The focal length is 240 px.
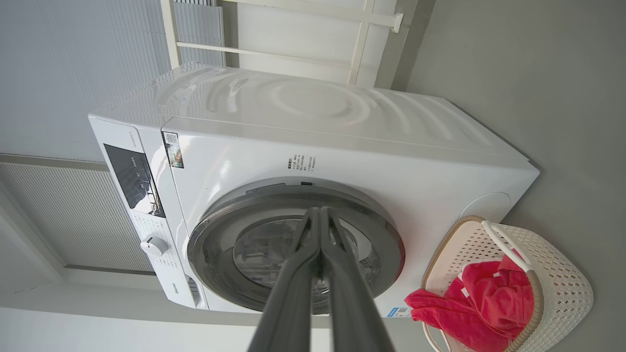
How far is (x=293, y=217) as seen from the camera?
1.562 feet

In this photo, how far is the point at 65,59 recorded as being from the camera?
1101mm

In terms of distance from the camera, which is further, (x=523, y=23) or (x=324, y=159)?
(x=523, y=23)

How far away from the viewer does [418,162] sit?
42.5 cm

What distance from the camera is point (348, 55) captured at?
118.3 cm

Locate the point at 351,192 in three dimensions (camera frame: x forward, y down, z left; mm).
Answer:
(446, -6, -72)

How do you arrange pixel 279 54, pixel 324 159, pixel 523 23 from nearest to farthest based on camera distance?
1. pixel 324 159
2. pixel 523 23
3. pixel 279 54

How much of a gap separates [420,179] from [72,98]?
1.696m

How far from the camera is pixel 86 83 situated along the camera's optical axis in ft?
3.853

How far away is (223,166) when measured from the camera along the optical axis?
0.430 m

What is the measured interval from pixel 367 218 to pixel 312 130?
0.633 ft

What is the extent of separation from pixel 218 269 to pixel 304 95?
1.546 ft

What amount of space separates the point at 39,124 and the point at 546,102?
214.6cm

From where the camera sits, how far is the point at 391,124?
0.526m

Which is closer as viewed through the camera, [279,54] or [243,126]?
[243,126]

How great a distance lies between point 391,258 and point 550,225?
303 millimetres

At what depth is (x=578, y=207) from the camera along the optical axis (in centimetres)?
39.5

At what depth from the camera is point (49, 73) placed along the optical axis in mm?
1114

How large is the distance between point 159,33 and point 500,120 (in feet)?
4.504

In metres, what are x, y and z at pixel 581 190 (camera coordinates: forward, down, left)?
(0.393, -0.008, -0.461)

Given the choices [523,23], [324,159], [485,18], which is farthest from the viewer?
[485,18]

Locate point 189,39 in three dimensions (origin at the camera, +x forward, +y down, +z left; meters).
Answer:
(1.104, -0.725, 0.572)

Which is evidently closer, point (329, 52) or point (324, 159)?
point (324, 159)
